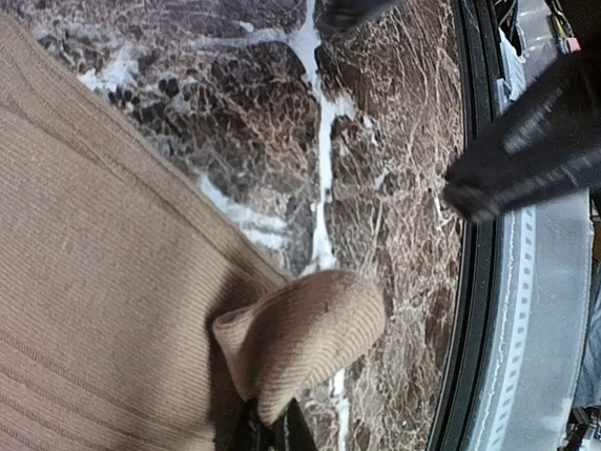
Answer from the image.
Input: How far do I shift left or right to line up with the ribbed tan fabric at (88, 270)?
Options: 1.5 inches to the left | 1.5 inches to the right
Output: 1.5 inches to the left
